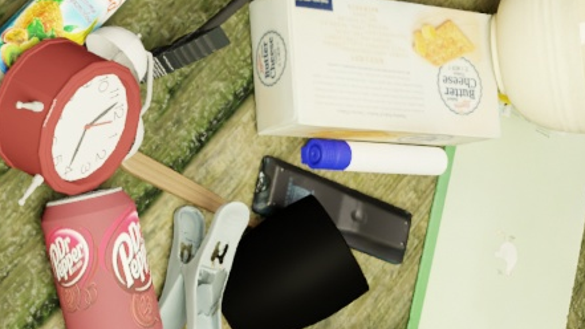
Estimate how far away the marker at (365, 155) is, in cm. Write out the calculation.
Opposite edges: (300, 153), (447, 162)
Actual size across the view ≈ 11.8 cm
Size in pixels = √((447 − 300)² + (162 − 153)²) = 147 px
Focal length ≈ 1220 px
Distance = focal length × actual size / size in pixels = 1220 × 11.8 / 147 = 97.9 cm
